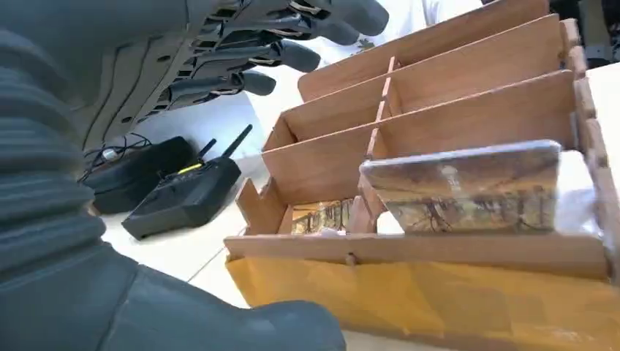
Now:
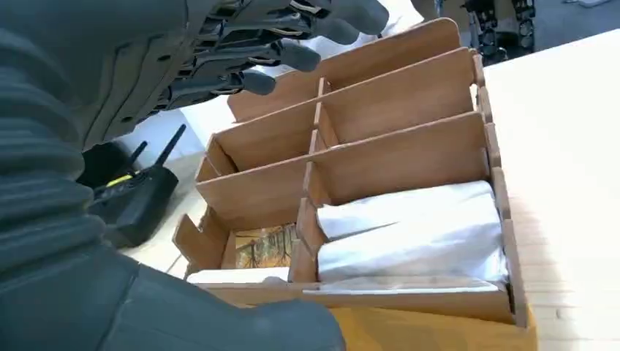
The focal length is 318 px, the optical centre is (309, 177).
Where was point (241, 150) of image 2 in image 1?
[306, 127]
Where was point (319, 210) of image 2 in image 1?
hidden
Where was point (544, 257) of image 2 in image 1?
out of view
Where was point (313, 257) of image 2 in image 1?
[372, 220]
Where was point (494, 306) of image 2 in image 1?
[586, 260]
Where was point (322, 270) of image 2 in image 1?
[379, 231]
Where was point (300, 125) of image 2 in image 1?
[367, 101]
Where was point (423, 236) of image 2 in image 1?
hidden
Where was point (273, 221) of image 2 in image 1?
[332, 194]
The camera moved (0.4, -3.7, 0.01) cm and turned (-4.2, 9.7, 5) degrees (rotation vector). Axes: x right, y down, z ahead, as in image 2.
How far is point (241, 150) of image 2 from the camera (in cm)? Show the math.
Match in image 1: (306, 127)
Lens distortion: small
Without the rotation = (306, 127) rotated by (4.2, -9.7, -5) degrees = (246, 105)
Disparity in y = 105 - 150 = -45 px
Pixels from centre = 105 - 177 = -72 px
Depth = (focal length · move down - pixels from centre · move ahead) / disparity = (318 · (-3.7) - (-72) · 0.01) / (-45) = (-1176.6 - (-0.72)) / (-45) = -1175.88 / (-45) = 26.1 cm
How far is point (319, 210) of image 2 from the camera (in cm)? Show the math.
Match in image 1: hidden, so can't triangulate
Depth ≈ 18.9 cm
